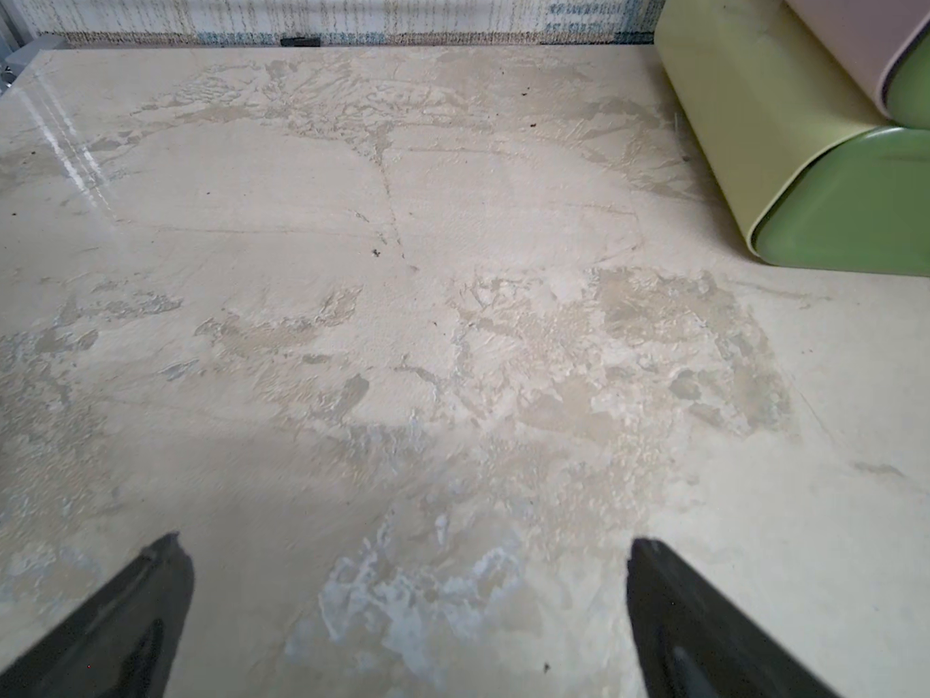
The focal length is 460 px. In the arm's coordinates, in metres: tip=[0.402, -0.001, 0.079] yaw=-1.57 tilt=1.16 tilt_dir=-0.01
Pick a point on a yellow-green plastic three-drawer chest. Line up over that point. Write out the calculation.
Yellow-green plastic three-drawer chest: at (912, 210)
Going straight down, the gripper lands at: (408, 609)
Offset right in the picture ≈ 0.210 m
Offset up in the picture ≈ 0.127 m
Picture right, in the arm's axes = (cos(yaw), sin(yaw)) = (cos(-1.57), sin(-1.57)) = (0.001, -1.000)
Picture up, in the arm's axes = (-sin(yaw), cos(yaw)) = (1.000, 0.001)
Move = offset right · picture right + offset up · picture up = 0.210 · (0.001, -1.000) + 0.127 · (1.000, 0.001) = (0.127, -0.210) m
Target = tip + move = (0.402, -0.001) + (0.127, -0.210) = (0.529, -0.211) m
Distance to move = √(0.127² + (-0.210)²) = 0.245 m
Lined up already (within 0.02 m)? 0.245 ≥ 0.02, so no
